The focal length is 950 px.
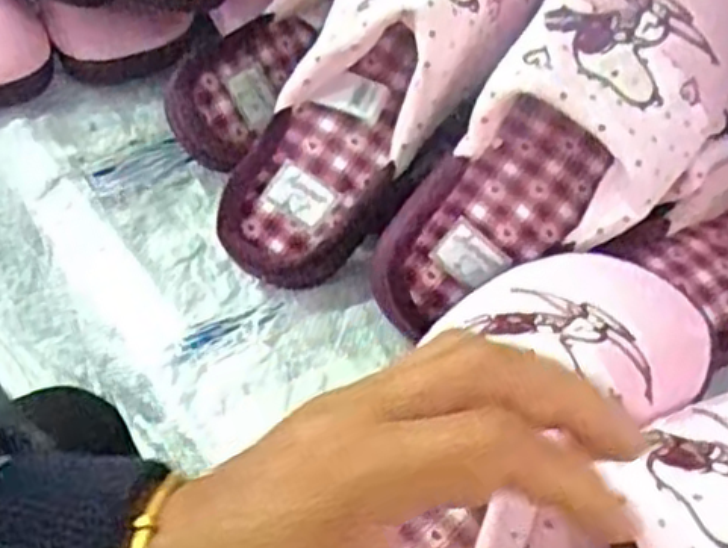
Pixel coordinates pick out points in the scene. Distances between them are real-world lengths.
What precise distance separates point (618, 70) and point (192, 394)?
0.245 metres

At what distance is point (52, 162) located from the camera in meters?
0.537

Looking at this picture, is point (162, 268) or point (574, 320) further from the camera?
point (162, 268)

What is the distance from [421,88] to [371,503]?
10.04 inches

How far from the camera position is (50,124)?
55.4cm

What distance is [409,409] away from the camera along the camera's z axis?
10.52 inches

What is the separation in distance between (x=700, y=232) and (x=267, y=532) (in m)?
0.327

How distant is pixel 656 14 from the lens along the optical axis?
1.499ft

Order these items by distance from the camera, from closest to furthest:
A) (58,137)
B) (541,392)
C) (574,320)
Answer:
1. (541,392)
2. (574,320)
3. (58,137)

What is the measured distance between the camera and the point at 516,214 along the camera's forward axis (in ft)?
1.529

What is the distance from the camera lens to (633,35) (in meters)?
0.450

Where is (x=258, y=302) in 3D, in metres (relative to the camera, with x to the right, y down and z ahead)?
(-0.054, 0.014, 0.482)

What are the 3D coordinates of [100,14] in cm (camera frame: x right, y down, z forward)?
(-15.9, -15.7, 56.0)

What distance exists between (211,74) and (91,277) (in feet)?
0.439

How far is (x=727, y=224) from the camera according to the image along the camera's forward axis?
507mm

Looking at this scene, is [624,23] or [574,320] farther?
[624,23]

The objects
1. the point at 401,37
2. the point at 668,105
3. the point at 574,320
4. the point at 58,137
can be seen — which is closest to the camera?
the point at 574,320

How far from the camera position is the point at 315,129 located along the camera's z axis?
49.0 cm

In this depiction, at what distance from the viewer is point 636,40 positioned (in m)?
0.449

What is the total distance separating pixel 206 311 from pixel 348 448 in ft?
0.768

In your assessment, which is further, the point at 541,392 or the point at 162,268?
the point at 162,268

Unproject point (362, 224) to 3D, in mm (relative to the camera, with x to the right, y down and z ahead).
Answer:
(-1, -25, 489)
